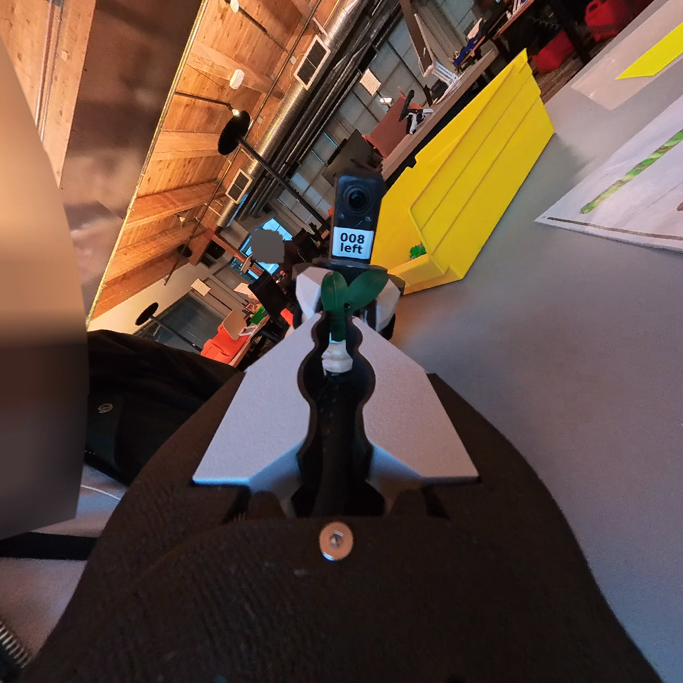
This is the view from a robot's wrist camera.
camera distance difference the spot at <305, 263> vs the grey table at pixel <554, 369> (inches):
3.6
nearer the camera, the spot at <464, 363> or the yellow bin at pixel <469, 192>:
spot at <464, 363>
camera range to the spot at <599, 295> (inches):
7.0
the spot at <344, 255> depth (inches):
11.7
